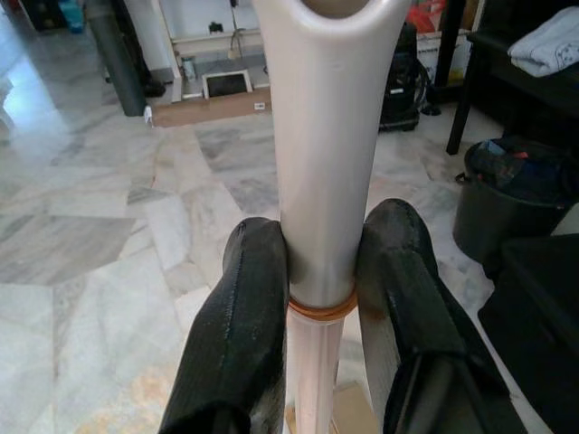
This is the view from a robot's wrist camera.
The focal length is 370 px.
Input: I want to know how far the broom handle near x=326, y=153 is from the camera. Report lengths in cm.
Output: 7.1
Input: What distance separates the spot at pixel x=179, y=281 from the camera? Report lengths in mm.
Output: 1021
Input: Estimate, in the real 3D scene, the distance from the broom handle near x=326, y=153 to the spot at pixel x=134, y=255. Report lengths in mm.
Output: 1146
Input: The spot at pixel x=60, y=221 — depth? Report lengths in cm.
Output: 123.1
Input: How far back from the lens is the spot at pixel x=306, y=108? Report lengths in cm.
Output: 6.6
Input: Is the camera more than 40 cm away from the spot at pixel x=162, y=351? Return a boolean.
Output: True
